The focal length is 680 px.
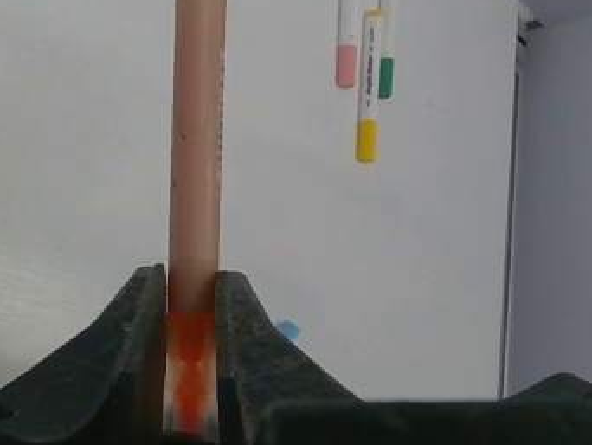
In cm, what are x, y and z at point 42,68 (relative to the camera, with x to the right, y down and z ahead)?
(-12.5, -7.6, 32.2)

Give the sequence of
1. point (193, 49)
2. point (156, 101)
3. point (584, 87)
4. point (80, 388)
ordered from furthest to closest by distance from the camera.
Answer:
point (584, 87) > point (156, 101) > point (193, 49) > point (80, 388)

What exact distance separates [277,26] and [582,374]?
432mm

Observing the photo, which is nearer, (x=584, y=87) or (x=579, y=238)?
(x=579, y=238)

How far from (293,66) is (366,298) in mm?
173

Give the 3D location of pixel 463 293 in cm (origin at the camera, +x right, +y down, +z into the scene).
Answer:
(14.2, 6.1, 60.3)

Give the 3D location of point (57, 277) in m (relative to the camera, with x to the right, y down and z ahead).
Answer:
(-0.115, 0.027, 0.319)

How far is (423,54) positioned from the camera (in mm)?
589

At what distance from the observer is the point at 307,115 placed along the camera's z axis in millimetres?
469

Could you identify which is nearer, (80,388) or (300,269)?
(80,388)

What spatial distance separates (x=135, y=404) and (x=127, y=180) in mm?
278

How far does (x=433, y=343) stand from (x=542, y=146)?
0.979 ft

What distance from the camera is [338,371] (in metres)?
0.47

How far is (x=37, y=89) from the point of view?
0.32 metres

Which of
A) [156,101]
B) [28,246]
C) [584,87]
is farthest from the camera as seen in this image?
[584,87]

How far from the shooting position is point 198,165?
0.15m

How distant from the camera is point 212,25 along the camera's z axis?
5.80 inches

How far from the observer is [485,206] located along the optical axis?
2.123 feet

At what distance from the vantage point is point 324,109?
1.589ft

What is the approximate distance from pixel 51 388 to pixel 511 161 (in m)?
0.68

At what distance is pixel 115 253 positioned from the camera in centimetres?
34.5

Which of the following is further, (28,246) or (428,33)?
(428,33)

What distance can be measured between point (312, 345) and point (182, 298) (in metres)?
0.31
